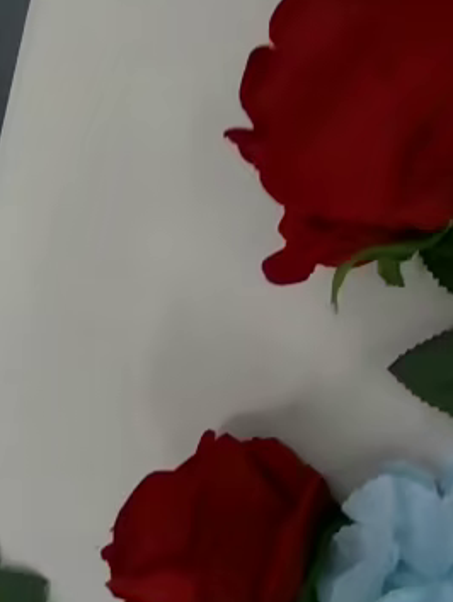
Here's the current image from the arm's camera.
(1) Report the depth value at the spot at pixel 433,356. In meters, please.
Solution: about 0.203 metres
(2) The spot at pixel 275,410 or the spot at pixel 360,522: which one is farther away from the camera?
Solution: the spot at pixel 275,410
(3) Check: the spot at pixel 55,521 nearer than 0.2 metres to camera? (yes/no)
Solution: no
